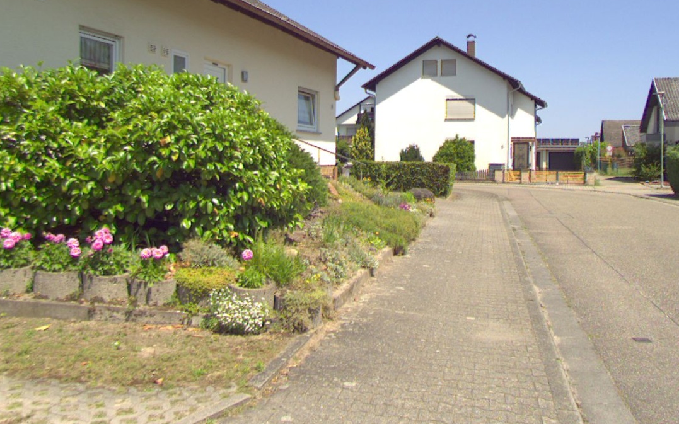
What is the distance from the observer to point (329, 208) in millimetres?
9321

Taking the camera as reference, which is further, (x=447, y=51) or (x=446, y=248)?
(x=447, y=51)

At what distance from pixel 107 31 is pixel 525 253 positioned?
747cm

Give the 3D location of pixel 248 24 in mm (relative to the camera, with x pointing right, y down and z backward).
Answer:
(-2017, -3982, -13517)

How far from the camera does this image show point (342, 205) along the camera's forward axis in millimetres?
10455

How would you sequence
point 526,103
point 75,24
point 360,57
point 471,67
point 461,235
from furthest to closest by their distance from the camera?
point 526,103 → point 471,67 → point 360,57 → point 461,235 → point 75,24

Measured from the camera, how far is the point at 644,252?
1001 centimetres

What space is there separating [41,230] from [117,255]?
1.08 m

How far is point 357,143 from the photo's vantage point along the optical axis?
44.9 m

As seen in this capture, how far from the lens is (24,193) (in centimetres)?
561

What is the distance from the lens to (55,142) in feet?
18.5

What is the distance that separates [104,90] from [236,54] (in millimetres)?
7149

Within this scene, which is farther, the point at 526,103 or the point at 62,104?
the point at 526,103

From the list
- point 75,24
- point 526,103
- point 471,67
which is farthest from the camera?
point 526,103

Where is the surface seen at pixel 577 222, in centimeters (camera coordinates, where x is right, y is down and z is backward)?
(568, 22, -1499)

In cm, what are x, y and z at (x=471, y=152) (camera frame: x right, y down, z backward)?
(836, -362, -3955)

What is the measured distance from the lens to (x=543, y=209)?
18776mm

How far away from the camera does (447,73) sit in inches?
1655

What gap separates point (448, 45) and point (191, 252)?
39113 mm

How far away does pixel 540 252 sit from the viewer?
407 inches

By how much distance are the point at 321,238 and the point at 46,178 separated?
10.9 feet

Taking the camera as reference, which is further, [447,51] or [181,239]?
[447,51]

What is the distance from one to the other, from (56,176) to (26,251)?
687 mm
